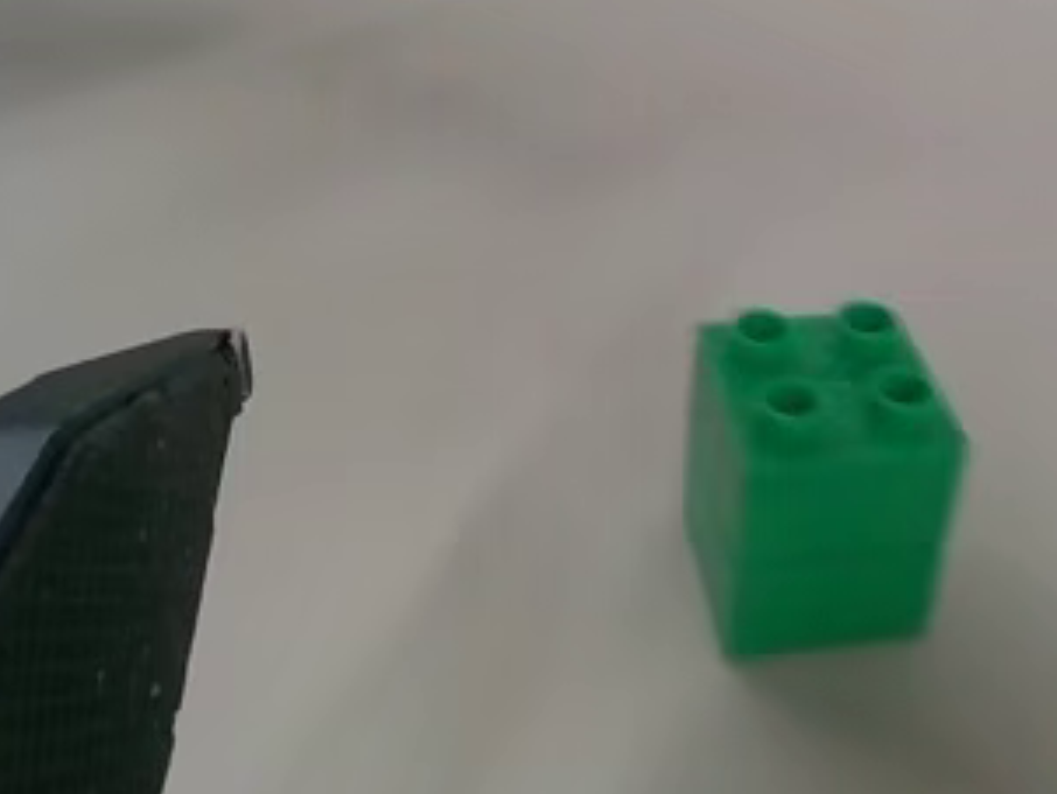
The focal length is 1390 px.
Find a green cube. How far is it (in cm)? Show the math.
Pixel: (827, 438)
Edge pixels: (814, 316), (836, 644)
Span in pixels = √((836 - 814)² + (644 - 316)²) = 329 px
Actual span ≈ 4.9 cm
Distance from the camera = focal length × actual span / span in pixels = 1390 × 4.9 / 329 = 20.7 cm
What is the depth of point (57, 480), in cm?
7.1
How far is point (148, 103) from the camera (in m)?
0.339
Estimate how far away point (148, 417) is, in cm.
8.4
